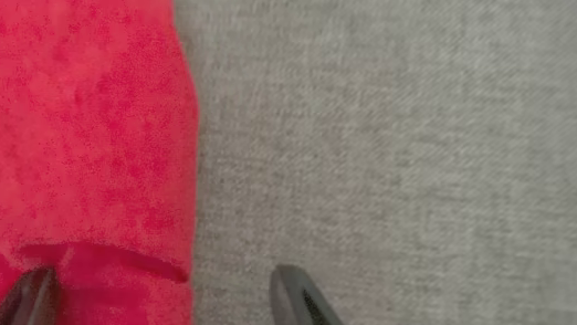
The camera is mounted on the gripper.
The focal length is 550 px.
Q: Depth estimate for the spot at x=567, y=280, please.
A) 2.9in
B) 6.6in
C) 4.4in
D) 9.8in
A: C
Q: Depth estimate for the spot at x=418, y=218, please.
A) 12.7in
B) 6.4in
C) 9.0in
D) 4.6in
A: D
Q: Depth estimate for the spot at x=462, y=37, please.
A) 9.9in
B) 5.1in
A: B
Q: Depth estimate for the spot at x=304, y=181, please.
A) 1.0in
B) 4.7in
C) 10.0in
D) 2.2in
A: B
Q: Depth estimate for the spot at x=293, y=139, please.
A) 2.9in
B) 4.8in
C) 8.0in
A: B
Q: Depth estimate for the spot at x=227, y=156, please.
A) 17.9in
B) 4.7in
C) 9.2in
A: B
